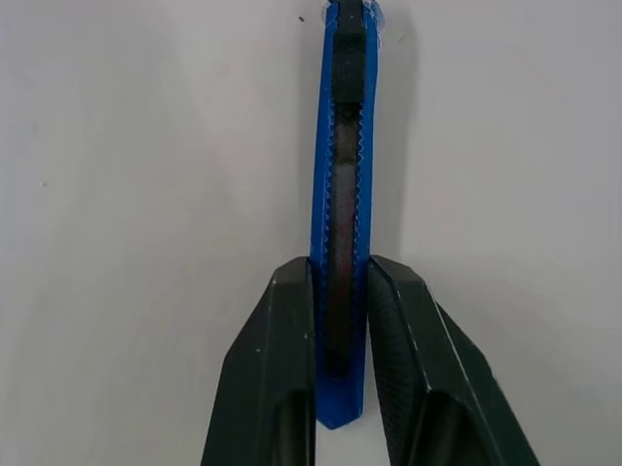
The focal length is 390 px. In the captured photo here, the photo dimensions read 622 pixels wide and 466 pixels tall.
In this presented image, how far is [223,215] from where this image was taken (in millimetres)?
104

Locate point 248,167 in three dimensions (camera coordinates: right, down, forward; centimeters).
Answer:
(-1.7, -1.8, 10.4)

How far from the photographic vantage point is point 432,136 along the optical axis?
0.10 meters

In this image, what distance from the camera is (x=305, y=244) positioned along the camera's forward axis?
9.9cm

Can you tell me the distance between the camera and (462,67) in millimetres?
103

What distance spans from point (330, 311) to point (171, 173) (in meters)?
0.06

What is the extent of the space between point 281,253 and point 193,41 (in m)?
0.07

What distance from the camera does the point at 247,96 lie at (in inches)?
4.16

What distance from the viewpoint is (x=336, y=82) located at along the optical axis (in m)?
0.10

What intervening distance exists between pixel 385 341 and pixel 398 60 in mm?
73

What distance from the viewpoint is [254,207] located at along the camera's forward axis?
103mm

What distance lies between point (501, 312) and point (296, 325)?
0.183ft

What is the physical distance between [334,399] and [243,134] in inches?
2.80

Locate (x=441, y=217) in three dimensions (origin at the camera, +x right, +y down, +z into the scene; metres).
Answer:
(0.033, -0.004, 0.099)

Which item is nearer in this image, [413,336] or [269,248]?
[413,336]

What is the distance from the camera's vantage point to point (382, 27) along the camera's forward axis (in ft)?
0.34

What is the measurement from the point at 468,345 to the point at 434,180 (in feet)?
0.15

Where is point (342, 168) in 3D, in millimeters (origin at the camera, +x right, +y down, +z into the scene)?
(8, -16, 99)

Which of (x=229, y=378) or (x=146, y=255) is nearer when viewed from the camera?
(x=229, y=378)

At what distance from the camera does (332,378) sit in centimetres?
9.1
